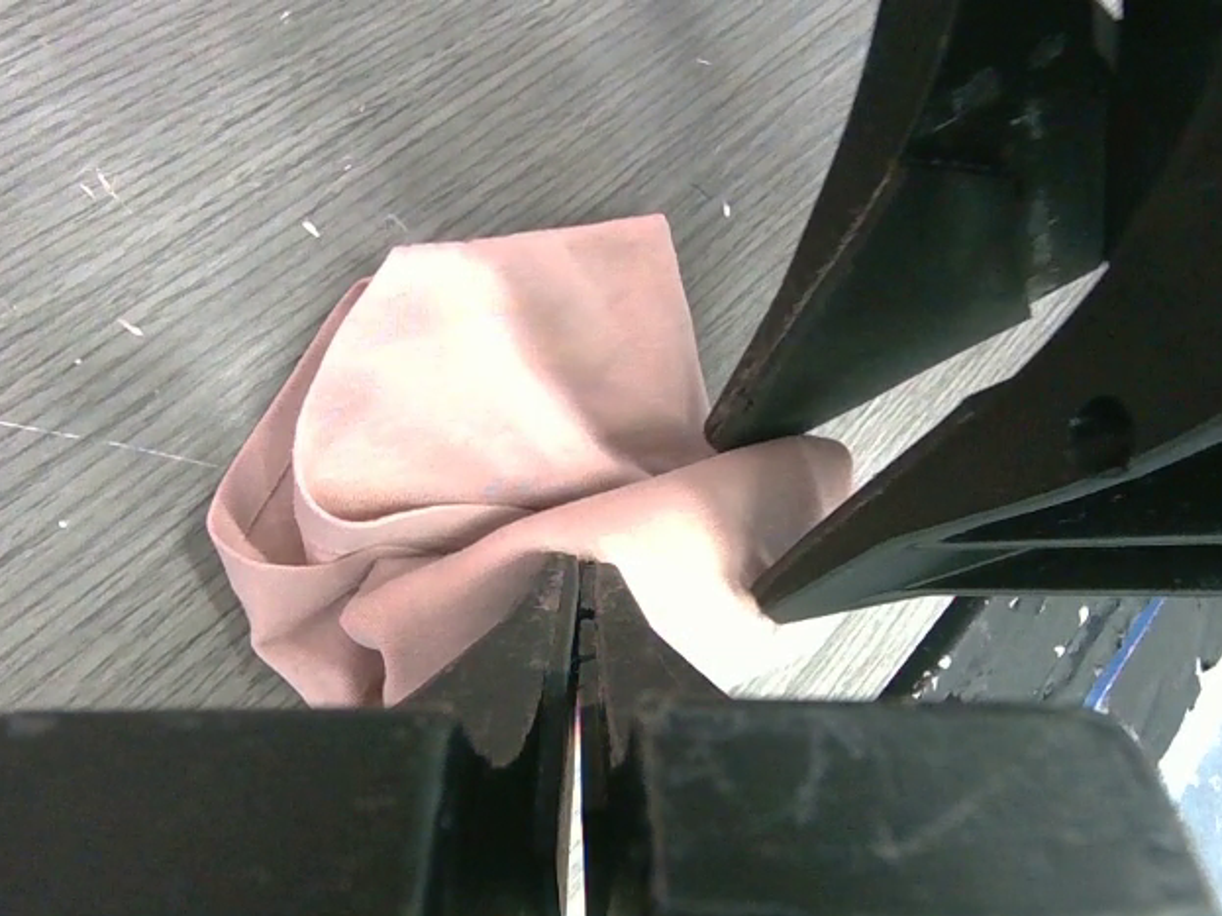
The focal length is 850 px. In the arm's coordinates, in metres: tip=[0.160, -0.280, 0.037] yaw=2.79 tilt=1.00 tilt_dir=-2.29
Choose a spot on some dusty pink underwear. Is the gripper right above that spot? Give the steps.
Dusty pink underwear: at (475, 440)
Where the gripper would land: (515, 568)
Gap right in the picture ≈ -0.012 m
Gap up in the picture ≈ 0.024 m
Picture right, in the arm's axes = (cos(yaw), sin(yaw)) = (cos(2.79), sin(2.79)) = (-0.939, 0.344)
Picture up, in the arm's axes = (-sin(yaw), cos(yaw)) = (-0.344, -0.939)
Move = gap right * picture right + gap up * picture up = -0.012 * (-0.939, 0.344) + 0.024 * (-0.344, -0.939) = (0.003, -0.027) m
Target = tip + move = (0.160, -0.280) + (0.003, -0.027) = (0.163, -0.307) m
Length of the move = sqrt(0.003^2 + (-0.027)^2) = 0.027 m
Lined up (within 0.02 m)? 0.027 >= 0.02, so no
